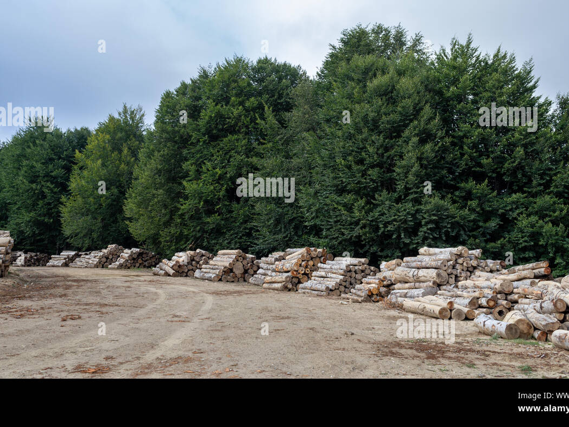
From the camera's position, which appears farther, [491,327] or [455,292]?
[455,292]

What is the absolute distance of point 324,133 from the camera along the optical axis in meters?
23.6

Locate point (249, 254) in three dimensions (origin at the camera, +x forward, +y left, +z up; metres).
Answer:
(24.64, 2.21, -2.56)

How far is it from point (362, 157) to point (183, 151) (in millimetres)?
15029

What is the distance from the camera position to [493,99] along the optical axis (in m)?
19.3

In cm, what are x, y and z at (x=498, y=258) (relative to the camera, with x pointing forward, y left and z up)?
(1843, -965, -203)

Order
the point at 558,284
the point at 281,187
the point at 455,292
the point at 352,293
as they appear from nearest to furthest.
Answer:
the point at 558,284
the point at 455,292
the point at 352,293
the point at 281,187

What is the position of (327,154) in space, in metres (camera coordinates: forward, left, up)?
(21.43, -2.30, 3.17)

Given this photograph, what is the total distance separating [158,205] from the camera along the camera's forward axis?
29.5 metres

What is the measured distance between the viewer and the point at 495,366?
251 inches

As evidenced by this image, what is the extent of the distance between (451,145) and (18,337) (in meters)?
19.1

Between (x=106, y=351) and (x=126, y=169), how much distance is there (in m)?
35.6

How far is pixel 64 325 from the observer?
333 inches

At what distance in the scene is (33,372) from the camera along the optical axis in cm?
508

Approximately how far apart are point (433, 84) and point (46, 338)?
20.3 metres

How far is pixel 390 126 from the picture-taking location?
1970cm

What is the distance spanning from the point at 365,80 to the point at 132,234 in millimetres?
22492

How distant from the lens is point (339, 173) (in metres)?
20.4

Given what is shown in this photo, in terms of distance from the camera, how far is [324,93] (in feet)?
85.5

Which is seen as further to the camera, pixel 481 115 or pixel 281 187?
pixel 281 187

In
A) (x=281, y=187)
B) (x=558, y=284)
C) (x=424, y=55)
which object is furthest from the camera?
(x=424, y=55)

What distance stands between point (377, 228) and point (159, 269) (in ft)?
48.0
